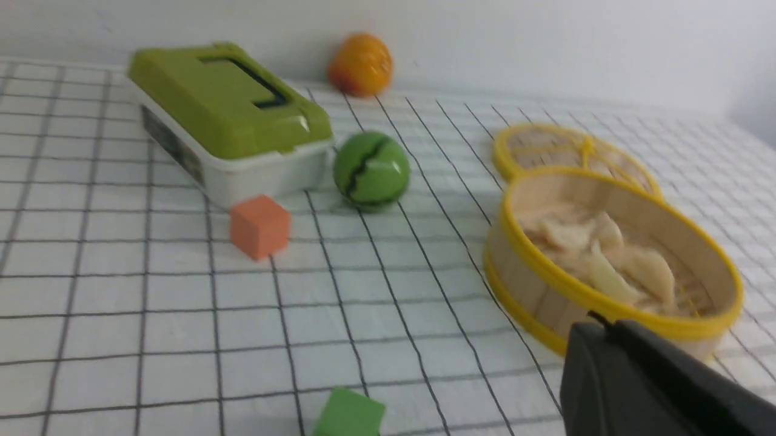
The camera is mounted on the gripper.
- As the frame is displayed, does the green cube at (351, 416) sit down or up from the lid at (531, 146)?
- down
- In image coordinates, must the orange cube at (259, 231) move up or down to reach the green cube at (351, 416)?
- down
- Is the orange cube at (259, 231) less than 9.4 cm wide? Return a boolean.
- true
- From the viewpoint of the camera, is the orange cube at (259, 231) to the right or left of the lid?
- left
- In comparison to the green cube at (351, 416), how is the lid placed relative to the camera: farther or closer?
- farther
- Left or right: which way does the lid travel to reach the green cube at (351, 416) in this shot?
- left
